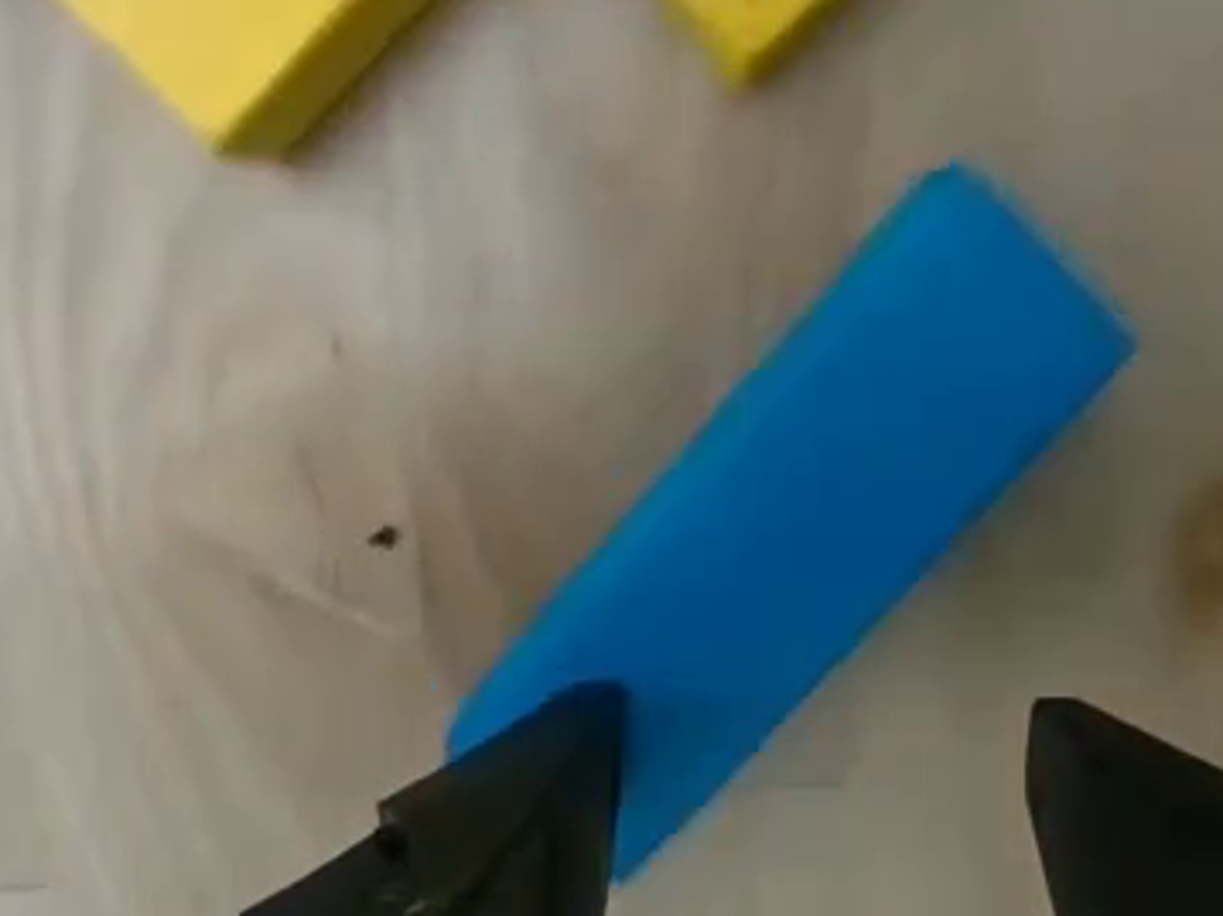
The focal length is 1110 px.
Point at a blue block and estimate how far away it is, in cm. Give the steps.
Location: (930, 374)
Endpoints: (690, 441), (881, 617)
Size in pixels = √((881 − 690)² + (617 − 441)²) = 260 px
Physical size ≈ 2.6 cm
Distance from the camera = focal length × physical size ÷ size in pixels = 1110 × 2.6 ÷ 260 = 11.1 cm
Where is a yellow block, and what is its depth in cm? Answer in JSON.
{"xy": [247, 18], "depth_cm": 9.4}
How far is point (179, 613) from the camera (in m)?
0.12
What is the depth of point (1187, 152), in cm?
11.3
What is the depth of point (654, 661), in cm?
10.9
